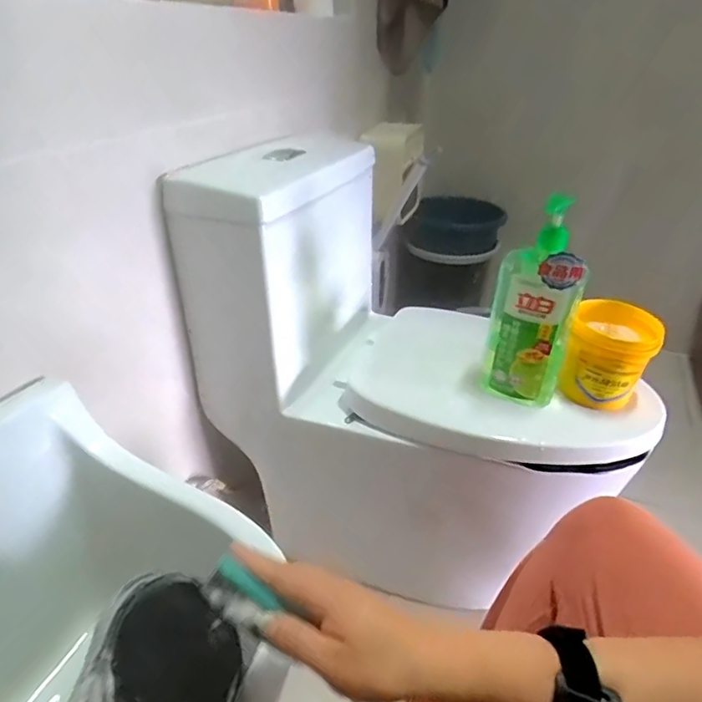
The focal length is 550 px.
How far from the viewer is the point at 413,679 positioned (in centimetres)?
32.3

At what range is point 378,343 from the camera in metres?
1.021

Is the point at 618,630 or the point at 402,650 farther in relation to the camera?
the point at 618,630

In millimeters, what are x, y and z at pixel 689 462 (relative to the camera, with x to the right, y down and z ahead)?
(943, 311, 1528)

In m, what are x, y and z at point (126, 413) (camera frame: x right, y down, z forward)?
(-0.361, 0.100, 0.882)

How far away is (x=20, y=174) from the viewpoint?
2.416 ft

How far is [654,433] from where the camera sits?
0.773 metres

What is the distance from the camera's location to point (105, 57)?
75.9 cm

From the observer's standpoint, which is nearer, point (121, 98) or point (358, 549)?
point (121, 98)

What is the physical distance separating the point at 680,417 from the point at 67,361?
1.492 metres

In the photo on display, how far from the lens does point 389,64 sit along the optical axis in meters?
1.387

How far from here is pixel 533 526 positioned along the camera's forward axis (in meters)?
0.909

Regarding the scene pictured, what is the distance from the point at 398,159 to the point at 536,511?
2.730ft

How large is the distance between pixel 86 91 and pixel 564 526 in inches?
32.71

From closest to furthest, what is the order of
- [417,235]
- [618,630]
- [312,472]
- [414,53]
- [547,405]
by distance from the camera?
[618,630] < [547,405] < [312,472] < [414,53] < [417,235]

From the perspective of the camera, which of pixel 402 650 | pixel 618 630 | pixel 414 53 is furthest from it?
pixel 414 53

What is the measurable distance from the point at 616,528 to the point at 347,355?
1.769 feet

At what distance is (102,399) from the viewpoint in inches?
33.98

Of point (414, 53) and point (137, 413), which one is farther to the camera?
point (414, 53)

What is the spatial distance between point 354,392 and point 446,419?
0.150 meters

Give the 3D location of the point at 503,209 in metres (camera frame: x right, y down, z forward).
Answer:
(0.482, -0.447, 1.731)

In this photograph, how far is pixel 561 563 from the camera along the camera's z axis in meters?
0.604

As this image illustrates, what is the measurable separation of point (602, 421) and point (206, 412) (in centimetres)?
61.7
